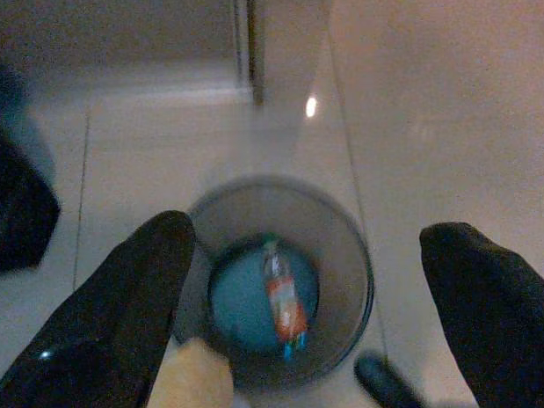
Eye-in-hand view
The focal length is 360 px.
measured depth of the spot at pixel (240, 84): 76.9 cm.
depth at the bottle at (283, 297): 59.4 cm.
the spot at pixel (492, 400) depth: 7.1 cm.
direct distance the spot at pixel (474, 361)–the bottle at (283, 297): 53.2 cm.
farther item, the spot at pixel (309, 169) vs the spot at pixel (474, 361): The spot at pixel (309, 169).
